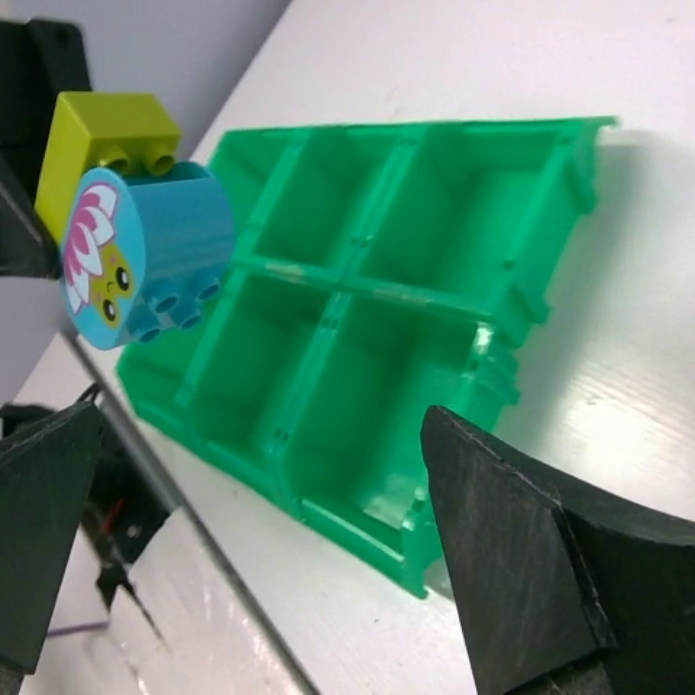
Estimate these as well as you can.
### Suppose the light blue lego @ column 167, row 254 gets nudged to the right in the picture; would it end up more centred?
yes

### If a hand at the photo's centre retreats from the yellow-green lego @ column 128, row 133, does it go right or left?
right

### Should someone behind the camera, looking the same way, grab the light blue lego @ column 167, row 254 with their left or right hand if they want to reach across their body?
right

